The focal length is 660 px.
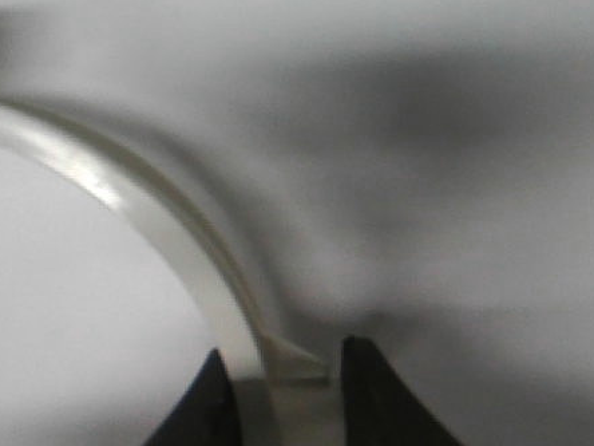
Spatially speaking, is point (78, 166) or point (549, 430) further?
point (549, 430)

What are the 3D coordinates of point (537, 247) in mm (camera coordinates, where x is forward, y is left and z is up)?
(131, -47, -5)

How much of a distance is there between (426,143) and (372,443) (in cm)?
6.4

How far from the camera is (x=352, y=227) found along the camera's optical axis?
0.425 feet

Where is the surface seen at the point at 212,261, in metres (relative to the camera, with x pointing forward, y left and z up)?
(0.098, 0.013, -0.006)

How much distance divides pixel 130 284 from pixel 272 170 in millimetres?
36

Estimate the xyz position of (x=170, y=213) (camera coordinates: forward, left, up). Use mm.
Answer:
(96, 19, 1)

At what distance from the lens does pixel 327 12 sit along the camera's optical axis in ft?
0.412

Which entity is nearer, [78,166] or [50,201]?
[78,166]

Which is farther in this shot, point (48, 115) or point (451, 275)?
point (451, 275)

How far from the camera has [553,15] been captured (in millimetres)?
126

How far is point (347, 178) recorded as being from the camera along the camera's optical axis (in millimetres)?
129

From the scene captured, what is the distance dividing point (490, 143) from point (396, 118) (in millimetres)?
19

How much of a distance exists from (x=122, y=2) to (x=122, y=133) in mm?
24

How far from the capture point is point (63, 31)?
12.4 cm

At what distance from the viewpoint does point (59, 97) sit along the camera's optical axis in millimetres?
125

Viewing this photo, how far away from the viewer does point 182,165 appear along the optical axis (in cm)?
12.7

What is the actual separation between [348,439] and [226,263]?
38mm

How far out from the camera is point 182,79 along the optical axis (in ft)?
0.412

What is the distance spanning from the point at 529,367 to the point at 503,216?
3.1cm

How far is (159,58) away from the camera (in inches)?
4.92
